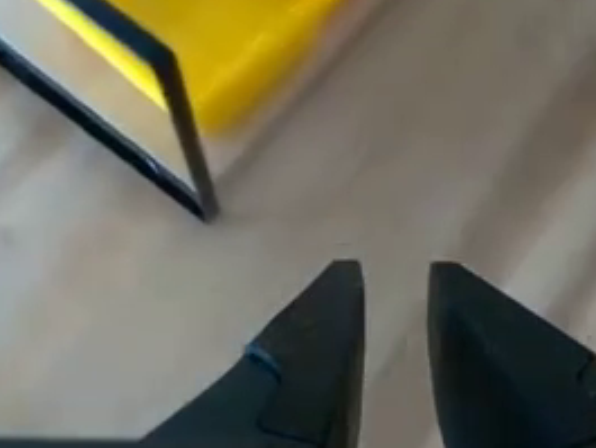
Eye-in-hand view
Question: How far off is the spot at pixel (73,363) from the spot at pixel (34,59) in inches?
Answer: 6.9

Question: What's the distance to the spot at pixel (158,244) from the camera position in inches?
Answer: 17.2

Question: Estimate how far the spot at pixel (158,244) lies from the spot at pixel (46,426) in the physical scene. I need it in inches.
Answer: 4.5

Question: What's the depth to the spot at pixel (34,59) in inches?
Answer: 16.9

Question: The spot at pixel (383,3) and the spot at pixel (61,341): distance in inches?
Answer: 11.5

Question: Looking at this photo, what's the depth of the spot at pixel (73,363) in inches?
Answer: 16.4

Question: Does the spot at pixel (477,104) lie beyond 36 inches of the camera? (Y/N)
Answer: N

Question: What's the camera depth reading for the spot at pixel (46,426) in inches?
Answer: 16.0

